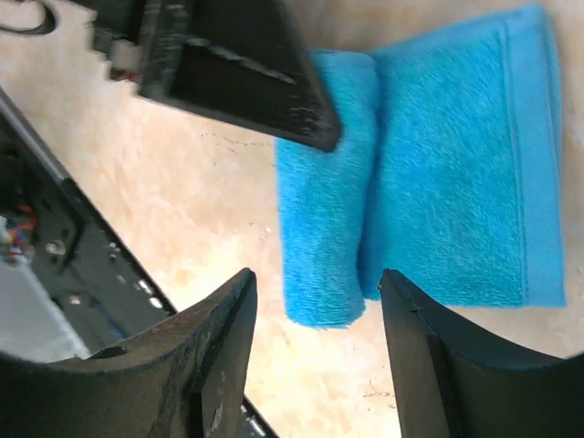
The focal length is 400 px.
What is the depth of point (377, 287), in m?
0.206
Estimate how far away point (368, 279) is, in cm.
20.6
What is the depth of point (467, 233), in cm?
17.6
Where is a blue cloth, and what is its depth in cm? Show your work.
Position in the image: (453, 118)
Edges: (278, 176), (560, 158)
Apparent size = sqrt((560 - 278)^2 + (176 - 158)^2) = 283 px
Actual size: about 12.3 cm
Depth = focal length * actual size / apparent size = 400 * 12.3 / 283 = 17.4 cm
